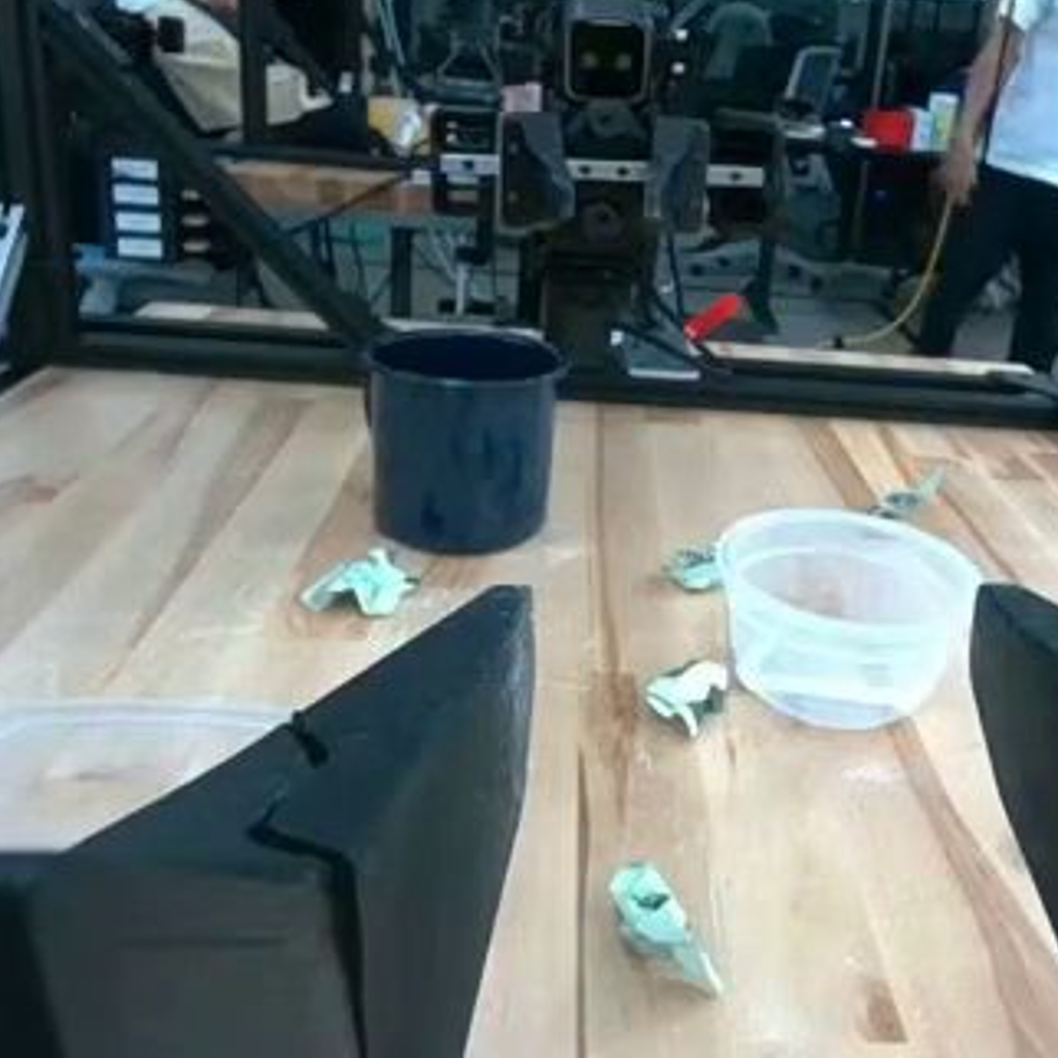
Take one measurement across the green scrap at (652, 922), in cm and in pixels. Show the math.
Physical size ≈ 3.6 cm
Endpoints: (623, 868), (684, 981)
Apparent size = √((684 - 623)² + (981 - 868)²) = 128 px
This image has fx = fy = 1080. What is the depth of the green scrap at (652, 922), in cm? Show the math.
Depth = focal length × physical size / apparent size = 1080 × 3.6 / 128 = 30.4 cm
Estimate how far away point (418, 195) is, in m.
1.634
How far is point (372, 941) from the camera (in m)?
0.066
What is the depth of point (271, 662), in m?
0.420
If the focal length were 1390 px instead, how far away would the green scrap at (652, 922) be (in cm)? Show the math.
Depth = focal length × physical size / apparent size = 1390 × 3.6 / 128 = 39.1 cm
